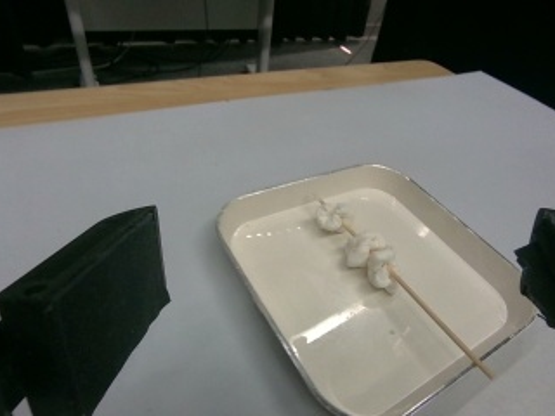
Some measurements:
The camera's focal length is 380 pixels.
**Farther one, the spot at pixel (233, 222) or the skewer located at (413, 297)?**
The spot at pixel (233, 222).

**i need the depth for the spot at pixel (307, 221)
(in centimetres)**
25.4 centimetres.

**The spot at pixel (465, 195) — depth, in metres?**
0.299 metres.

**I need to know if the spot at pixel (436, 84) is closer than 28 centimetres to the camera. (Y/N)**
N.

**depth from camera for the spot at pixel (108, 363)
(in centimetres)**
7.4 centimetres.

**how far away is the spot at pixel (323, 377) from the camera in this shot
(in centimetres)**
17.5 centimetres.

